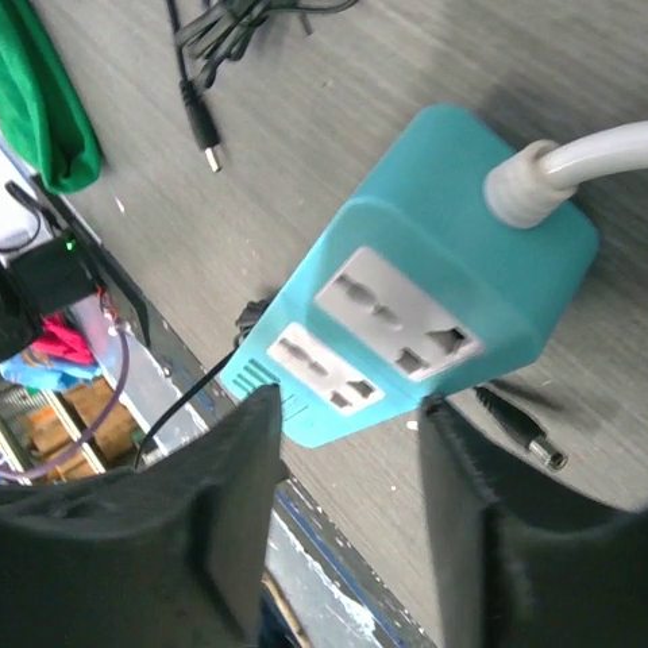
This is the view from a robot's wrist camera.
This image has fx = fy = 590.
Operator: Of the black plug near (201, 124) or the teal power strip, which would a right-moving sweep hit last?
Robot: the teal power strip
Operator: Starting at the teal power strip in the picture, which direction, left or right, leads horizontally to the black plug?
Robot: left
